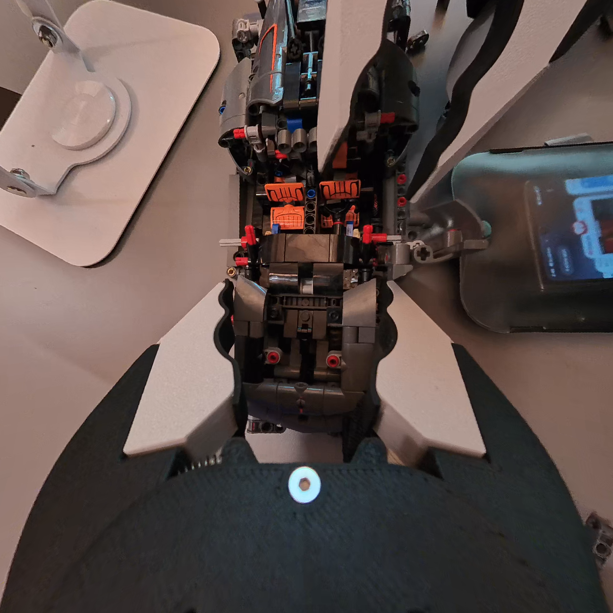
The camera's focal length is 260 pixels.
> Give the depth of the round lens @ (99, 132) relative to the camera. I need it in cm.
The range from the camera to the round lens @ (99, 132) is 20.9 centimetres.
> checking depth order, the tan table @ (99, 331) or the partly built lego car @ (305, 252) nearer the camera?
Weighing the tan table @ (99, 331) against the partly built lego car @ (305, 252) for camera distance, the nearer is the partly built lego car.
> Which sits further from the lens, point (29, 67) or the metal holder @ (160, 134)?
Looking at the metal holder @ (160, 134) and point (29, 67), the one further back is point (29, 67).
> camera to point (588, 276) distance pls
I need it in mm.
The estimated depth of point (588, 276) from the camera is 139 millimetres.
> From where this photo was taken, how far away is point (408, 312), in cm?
Point (408, 312) appears at a camera distance of 10.4 centimetres.
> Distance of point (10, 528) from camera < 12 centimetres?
no
